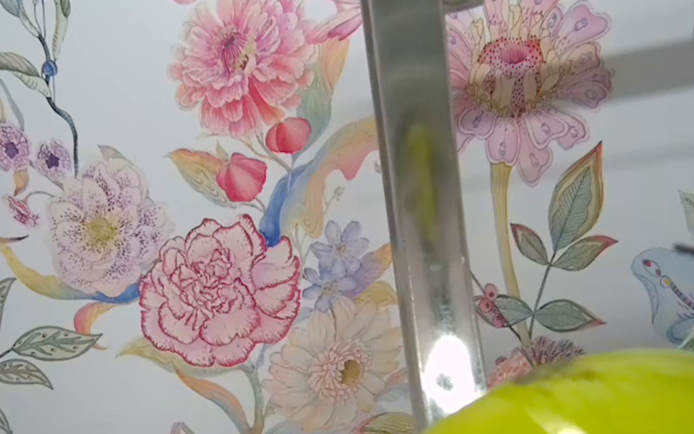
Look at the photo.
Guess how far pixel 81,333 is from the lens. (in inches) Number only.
21.2
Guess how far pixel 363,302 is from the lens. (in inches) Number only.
21.1
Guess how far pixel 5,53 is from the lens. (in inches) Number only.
19.8
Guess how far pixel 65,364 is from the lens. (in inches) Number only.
21.3
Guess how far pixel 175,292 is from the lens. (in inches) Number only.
21.0
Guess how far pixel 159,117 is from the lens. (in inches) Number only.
20.2
